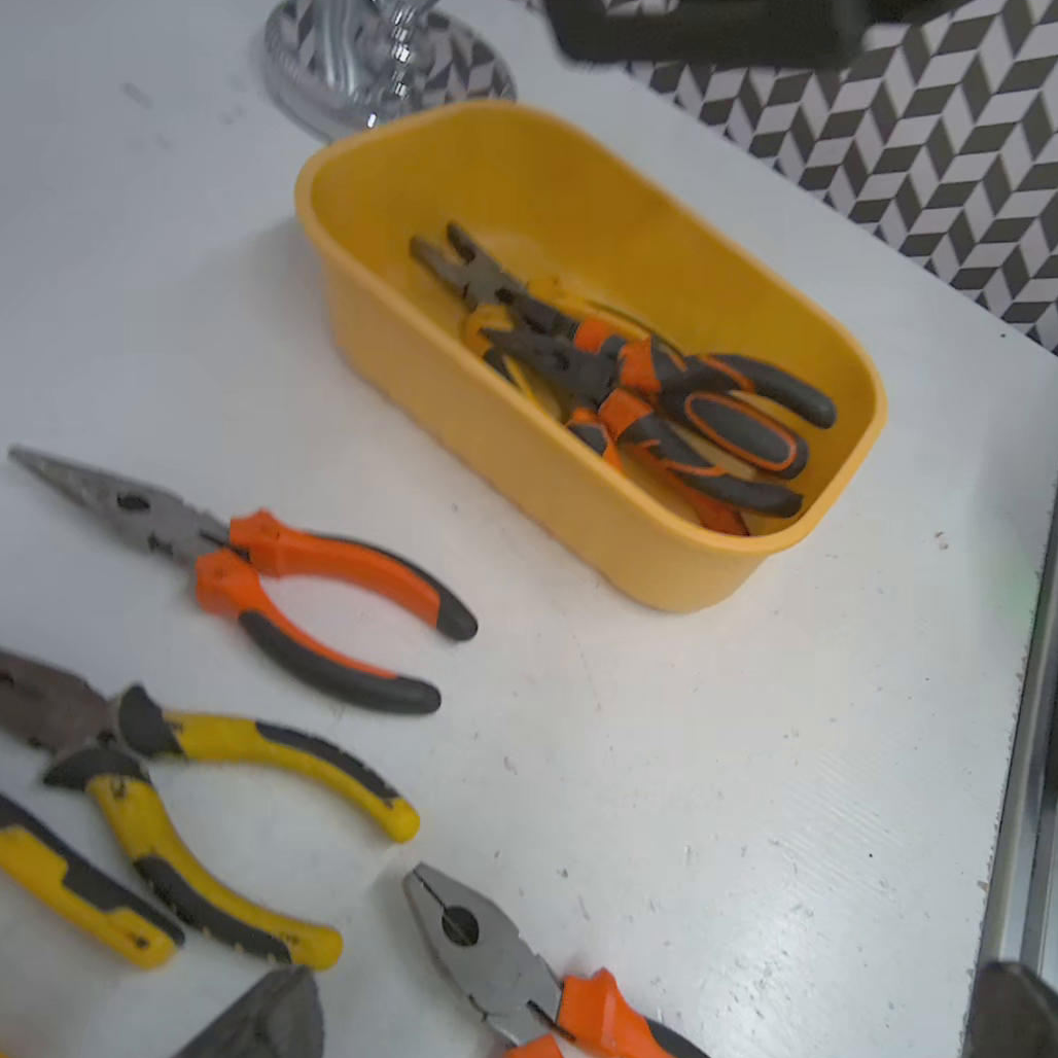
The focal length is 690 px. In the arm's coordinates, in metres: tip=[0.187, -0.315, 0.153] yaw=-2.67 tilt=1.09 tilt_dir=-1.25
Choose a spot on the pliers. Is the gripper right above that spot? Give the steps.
Pliers: at (527, 985)
Where the gripper would land: (490, 1043)
Error right in the picture ~ 0.008 m
Error up in the picture ~ 0.013 m
Picture right, in the arm's axes = (cos(yaw), sin(yaw)) = (cos(-2.67), sin(-2.67)) = (-0.891, -0.454)
Picture up, in the arm's axes = (-sin(yaw), cos(yaw)) = (0.454, -0.891)
Move = error right * picture right + error up * picture up = 0.008 * (-0.891, -0.454) + 0.013 * (0.454, -0.891) = (-0.001, -0.015) m
Goal = tip + move = (0.187, -0.315) + (-0.001, -0.015) = (0.186, -0.330) m
Length of the move = sqrt((-0.001)**2 + (-0.015)**2) = 0.015 m
Lined up (within 0.02 m)? 0.015 < 0.02, so yes
